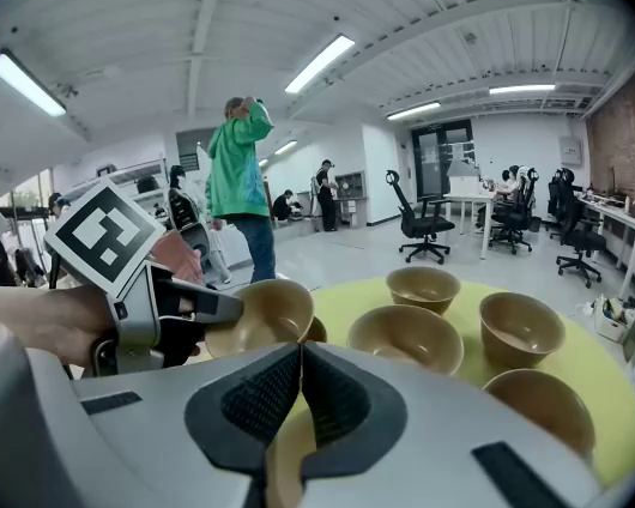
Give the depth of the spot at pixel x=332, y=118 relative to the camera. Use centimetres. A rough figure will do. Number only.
398

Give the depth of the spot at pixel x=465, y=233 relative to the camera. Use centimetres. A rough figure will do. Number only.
289

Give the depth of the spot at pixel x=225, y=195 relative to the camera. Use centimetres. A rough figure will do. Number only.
101

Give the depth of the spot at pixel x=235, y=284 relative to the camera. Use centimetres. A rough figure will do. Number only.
222

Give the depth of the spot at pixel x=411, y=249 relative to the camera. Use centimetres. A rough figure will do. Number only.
253

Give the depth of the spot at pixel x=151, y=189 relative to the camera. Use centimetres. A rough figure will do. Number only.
199

